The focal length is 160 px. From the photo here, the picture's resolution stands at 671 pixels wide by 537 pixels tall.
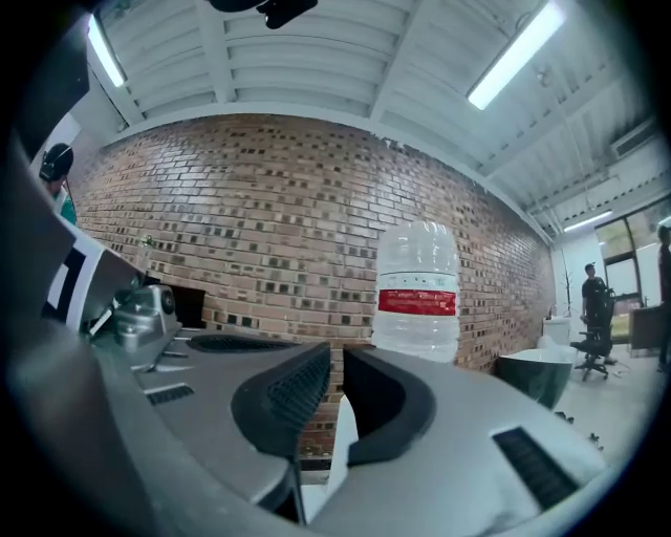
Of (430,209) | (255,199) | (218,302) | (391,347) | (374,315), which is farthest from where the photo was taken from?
(430,209)

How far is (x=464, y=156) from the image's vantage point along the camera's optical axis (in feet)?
4.501

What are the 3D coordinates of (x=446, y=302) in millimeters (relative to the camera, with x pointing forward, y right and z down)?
(301, 241, 84)

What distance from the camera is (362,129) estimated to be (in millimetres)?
1046

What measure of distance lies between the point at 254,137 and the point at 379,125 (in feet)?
3.409

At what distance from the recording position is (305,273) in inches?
28.88

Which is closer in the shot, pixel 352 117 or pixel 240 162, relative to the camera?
pixel 240 162

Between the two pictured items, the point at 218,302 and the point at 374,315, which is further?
the point at 218,302

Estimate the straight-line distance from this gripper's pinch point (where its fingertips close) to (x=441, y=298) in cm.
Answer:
30.8

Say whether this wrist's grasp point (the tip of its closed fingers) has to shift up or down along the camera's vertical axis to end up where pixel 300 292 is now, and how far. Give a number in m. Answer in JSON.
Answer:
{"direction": "down", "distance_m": 0.074}

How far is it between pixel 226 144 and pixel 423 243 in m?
1.305

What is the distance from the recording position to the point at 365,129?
1.054 metres

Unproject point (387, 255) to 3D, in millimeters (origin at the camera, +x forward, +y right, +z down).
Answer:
(402, 134, -24)

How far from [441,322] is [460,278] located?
906 millimetres

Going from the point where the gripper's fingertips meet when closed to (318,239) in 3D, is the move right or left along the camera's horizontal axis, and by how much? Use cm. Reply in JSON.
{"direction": "left", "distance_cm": 8.3}

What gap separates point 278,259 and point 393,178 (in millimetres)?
915

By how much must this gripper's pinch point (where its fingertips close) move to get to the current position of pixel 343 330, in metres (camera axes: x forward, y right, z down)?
(0.609, 0.041, 0.263)

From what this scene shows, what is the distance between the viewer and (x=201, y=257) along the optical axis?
642 millimetres

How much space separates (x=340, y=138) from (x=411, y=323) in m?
1.238

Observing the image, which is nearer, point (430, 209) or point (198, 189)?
point (198, 189)

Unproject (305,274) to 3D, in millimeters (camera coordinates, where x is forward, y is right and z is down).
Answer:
(733, -144, 46)

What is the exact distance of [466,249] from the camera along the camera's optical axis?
39.38 inches

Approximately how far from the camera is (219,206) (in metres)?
0.708

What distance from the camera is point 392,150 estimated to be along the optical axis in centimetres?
105.2

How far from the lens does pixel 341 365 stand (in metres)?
0.678

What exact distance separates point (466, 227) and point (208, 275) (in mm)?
1758

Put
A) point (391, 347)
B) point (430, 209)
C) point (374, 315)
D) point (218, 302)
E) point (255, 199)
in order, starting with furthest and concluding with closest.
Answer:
point (430, 209) > point (255, 199) > point (218, 302) > point (374, 315) > point (391, 347)
